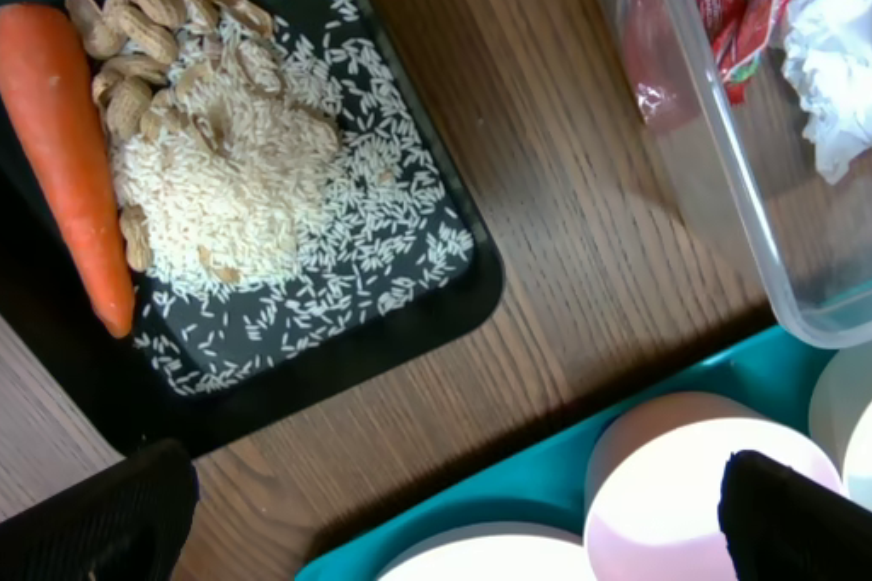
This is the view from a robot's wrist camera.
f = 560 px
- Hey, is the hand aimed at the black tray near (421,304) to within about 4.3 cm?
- no
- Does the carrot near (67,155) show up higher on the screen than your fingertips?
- Yes.
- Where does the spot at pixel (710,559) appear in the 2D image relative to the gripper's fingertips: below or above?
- In the 2D image, the spot at pixel (710,559) is below the gripper's fingertips.
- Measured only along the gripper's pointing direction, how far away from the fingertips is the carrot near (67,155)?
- Approximately 13.9 cm.
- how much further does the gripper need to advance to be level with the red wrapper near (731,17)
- Around 15.9 cm to go.
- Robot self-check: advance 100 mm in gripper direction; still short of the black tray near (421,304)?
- yes
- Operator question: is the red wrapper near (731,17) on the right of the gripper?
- yes
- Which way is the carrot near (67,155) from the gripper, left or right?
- Easy: left.
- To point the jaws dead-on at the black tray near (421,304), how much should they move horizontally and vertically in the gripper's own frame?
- In the end effector's frame, pointing the fingers straight at the black tray near (421,304) calls for a shift of 1.8 cm to the left and 5.4 cm down.
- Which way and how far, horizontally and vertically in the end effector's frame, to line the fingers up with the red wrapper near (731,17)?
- Go 10.3 cm to the right and 6.8 cm up.
